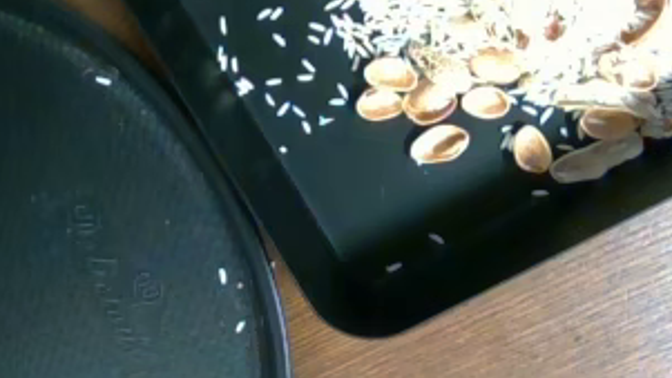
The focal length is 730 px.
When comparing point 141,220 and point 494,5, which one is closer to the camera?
point 494,5

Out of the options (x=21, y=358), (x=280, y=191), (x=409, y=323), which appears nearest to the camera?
(x=409, y=323)

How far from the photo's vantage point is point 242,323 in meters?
0.312

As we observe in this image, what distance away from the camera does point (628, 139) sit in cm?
28.2

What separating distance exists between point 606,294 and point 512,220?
1.87 inches

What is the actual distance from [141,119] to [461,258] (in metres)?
0.142

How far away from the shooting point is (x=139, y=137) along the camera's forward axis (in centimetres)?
30.0

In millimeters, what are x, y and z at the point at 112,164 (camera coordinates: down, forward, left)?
(-11, 304, 97)

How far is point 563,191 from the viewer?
28.9cm

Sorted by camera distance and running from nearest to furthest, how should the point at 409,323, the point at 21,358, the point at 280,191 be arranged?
the point at 409,323, the point at 280,191, the point at 21,358

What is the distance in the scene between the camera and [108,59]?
0.289 m

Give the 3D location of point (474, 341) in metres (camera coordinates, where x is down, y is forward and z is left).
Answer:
(0.062, 0.310, -0.055)

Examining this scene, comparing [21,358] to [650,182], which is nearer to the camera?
[650,182]

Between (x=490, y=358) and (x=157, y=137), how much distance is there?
165 millimetres

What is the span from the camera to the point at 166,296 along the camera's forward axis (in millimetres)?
313

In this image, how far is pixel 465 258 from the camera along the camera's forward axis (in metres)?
0.296

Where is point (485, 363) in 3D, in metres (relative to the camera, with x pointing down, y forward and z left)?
(0.071, 0.311, -0.060)

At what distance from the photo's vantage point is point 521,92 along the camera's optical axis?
284mm

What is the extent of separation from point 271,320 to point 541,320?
0.108 m

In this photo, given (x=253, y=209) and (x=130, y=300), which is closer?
(x=253, y=209)

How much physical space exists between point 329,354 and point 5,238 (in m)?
0.155

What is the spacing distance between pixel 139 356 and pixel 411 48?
0.585ft

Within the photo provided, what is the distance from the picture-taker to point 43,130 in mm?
304
